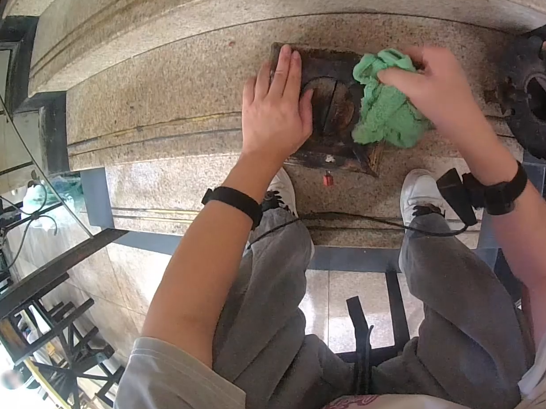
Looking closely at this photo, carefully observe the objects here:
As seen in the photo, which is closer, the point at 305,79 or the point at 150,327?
the point at 150,327

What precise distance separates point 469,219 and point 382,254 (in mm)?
613

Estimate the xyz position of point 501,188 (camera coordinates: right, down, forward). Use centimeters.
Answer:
(22.2, -1.7, 19.8)

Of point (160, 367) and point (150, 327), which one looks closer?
point (160, 367)

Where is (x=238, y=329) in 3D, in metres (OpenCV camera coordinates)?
(-0.041, 0.133, 0.271)

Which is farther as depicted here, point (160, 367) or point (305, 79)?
point (305, 79)

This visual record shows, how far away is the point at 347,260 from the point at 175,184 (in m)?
0.612

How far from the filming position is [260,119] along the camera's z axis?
1.146 feet

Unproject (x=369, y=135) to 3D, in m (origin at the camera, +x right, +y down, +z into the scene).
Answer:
(0.110, -0.081, 0.296)

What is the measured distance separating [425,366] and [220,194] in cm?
31.7

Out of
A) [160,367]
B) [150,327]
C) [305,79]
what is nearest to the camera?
[160,367]

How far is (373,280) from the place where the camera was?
2.915 feet

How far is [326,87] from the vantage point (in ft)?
1.263

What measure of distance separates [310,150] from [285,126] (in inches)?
2.93

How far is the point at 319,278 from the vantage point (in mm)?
955

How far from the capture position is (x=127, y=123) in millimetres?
591

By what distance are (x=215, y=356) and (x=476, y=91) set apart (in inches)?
22.07

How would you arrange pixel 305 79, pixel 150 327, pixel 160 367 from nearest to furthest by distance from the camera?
pixel 160 367 < pixel 150 327 < pixel 305 79

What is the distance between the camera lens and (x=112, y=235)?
1003 millimetres

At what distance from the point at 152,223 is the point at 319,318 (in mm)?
716

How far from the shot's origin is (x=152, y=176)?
0.814 metres

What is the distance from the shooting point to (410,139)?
28.7 cm

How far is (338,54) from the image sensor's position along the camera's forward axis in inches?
14.06
